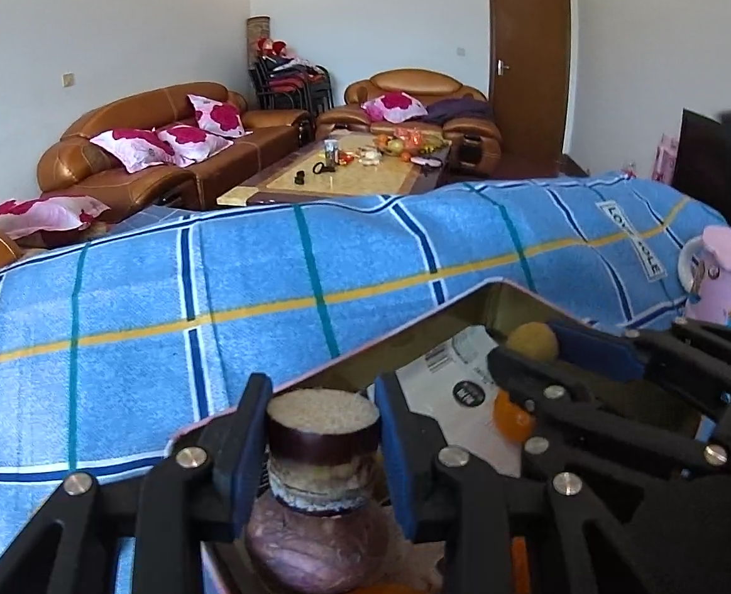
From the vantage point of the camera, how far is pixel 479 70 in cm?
333.4

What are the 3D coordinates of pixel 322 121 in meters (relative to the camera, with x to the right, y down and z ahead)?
(-0.343, -1.493, 3.028)

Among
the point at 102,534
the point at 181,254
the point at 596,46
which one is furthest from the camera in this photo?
the point at 596,46

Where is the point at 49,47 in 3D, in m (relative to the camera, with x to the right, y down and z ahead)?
(-1.868, -1.539, 1.358)

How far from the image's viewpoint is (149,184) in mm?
1554

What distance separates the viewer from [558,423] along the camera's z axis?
103mm

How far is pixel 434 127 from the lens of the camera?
9.296 feet

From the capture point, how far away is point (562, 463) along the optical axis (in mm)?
85

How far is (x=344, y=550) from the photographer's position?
0.10 m

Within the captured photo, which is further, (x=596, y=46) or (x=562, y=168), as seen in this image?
(x=562, y=168)

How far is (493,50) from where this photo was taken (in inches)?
125.67

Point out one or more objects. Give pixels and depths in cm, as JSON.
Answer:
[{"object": "cut purple fruit", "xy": [323, 427], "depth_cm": 9.9}, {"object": "whole purple fruit", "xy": [318, 547], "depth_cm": 9.7}]

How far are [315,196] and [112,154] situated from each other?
1.30 m

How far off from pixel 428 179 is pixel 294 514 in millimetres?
1571

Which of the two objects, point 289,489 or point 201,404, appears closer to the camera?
point 289,489

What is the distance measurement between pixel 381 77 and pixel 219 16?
69.26 inches

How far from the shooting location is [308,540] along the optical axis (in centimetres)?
9.7

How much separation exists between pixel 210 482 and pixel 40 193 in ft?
8.25
